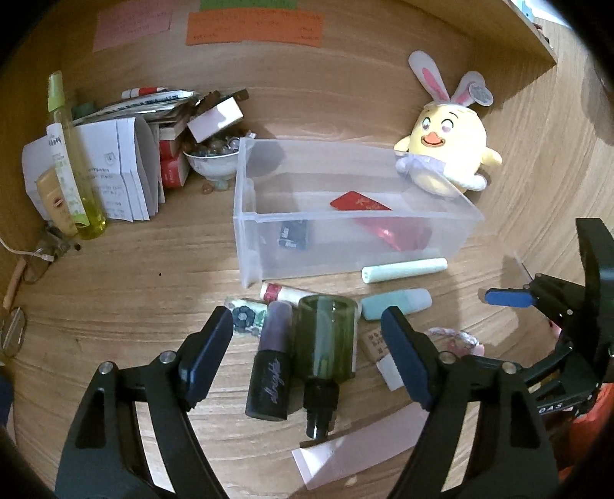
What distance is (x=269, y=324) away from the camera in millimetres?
159

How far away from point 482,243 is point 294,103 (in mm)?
382

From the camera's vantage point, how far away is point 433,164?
30.8cm

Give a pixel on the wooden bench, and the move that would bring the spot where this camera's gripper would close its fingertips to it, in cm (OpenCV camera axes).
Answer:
(127,292), offset (-17.0, 0.7, 4.3)

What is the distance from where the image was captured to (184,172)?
0.29 meters

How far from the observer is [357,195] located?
319 mm

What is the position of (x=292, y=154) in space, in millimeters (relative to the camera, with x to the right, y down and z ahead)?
(-18, -119, 282)

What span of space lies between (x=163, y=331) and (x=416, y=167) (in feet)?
1.24

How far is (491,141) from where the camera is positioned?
0.31 metres

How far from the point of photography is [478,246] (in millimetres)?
295

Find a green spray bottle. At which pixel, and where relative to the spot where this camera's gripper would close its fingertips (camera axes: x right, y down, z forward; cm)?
(326,341), offset (1.2, 2.0, 0.0)

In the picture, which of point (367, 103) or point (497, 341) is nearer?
point (497, 341)

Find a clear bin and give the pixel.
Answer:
(383, 252)

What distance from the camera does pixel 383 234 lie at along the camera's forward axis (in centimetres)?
19.5

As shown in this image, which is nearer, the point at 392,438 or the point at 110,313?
the point at 392,438

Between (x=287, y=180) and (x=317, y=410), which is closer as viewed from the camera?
(x=317, y=410)

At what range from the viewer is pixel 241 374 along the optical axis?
0.15 m

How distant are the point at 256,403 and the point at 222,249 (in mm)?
159

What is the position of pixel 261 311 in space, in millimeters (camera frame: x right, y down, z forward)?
(-35, 48, 173)

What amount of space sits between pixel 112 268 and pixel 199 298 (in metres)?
0.12
